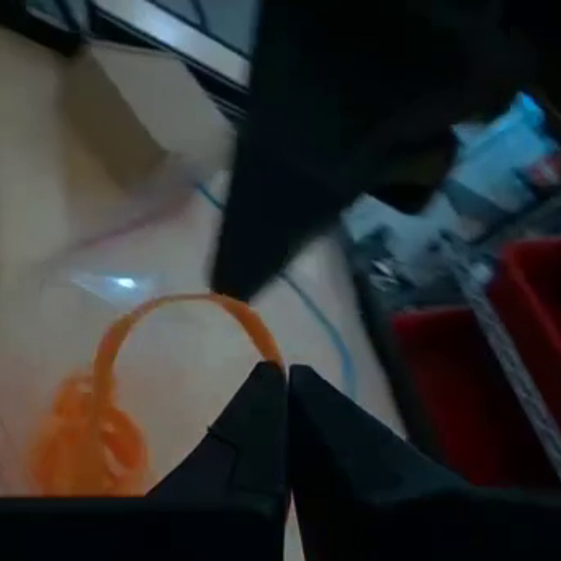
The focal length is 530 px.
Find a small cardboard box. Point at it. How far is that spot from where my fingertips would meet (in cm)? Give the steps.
Where the fingertips would meet: at (279, 387), depth ≈ 10.9 cm
Small cardboard box: at (148, 121), depth ≈ 37.8 cm
Forward = object depth - fingertip depth = 37.8 - 10.9 = 26.9 cm
Right of the fingertips ≈ -6.8 cm
Down from the fingertips ≈ -14.3 cm
Total distance = √(forward² + right² + down²) = √(26.9² + (-6.8)² + (-14.3)²) = 31.2 cm
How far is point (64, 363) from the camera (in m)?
0.290
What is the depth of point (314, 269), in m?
0.521
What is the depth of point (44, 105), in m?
0.398
